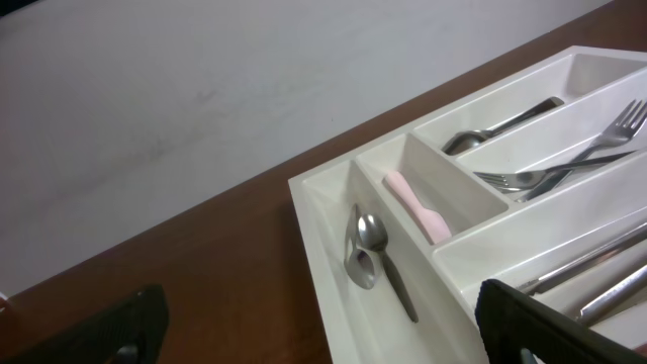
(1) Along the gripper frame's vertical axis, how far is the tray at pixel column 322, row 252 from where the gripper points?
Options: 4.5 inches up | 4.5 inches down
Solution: 4.5 inches down
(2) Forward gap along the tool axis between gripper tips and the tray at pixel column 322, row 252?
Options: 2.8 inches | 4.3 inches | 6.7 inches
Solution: 6.7 inches
